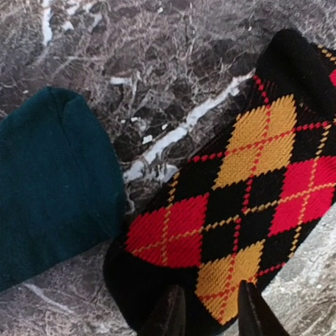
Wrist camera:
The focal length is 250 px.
the teal sock located at column 35, row 196 lateral offset from jaws ... 0.087 m left.
remaining stroke from the gripper tips to the teal sock located at column 35, row 196 ... 0.027 m.
wrist-cam vertical offset from the tool axis to the teal sock located at column 35, row 196 ... 0.025 m up.
